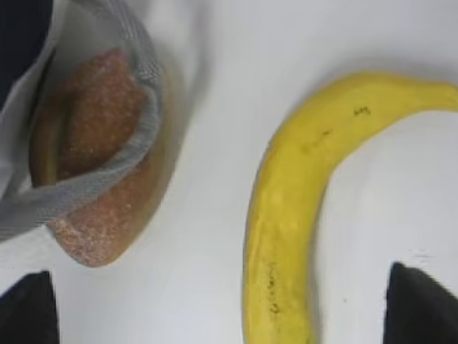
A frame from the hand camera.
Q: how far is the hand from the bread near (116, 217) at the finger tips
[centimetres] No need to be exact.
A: 21 centimetres
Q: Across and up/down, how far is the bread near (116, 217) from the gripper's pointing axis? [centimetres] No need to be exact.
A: left 5 centimetres and down 8 centimetres
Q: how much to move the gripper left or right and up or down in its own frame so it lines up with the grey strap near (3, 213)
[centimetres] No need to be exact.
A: left 8 centimetres and down 4 centimetres
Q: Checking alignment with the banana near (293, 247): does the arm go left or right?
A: right
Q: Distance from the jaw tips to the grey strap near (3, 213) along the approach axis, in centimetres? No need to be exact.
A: 13 centimetres
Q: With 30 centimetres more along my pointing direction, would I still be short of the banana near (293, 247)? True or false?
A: false
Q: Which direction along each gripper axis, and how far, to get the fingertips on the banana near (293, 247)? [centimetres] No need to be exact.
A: right 4 centimetres, down 9 centimetres and forward 18 centimetres
